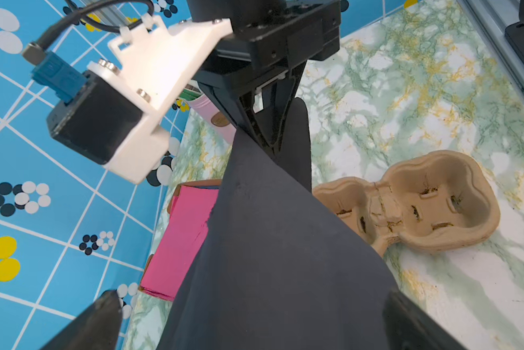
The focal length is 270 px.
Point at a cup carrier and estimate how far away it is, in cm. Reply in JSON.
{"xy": [431, 201], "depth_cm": 34.5}
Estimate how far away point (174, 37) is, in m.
0.14
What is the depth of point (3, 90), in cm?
49.0
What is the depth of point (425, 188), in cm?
34.7
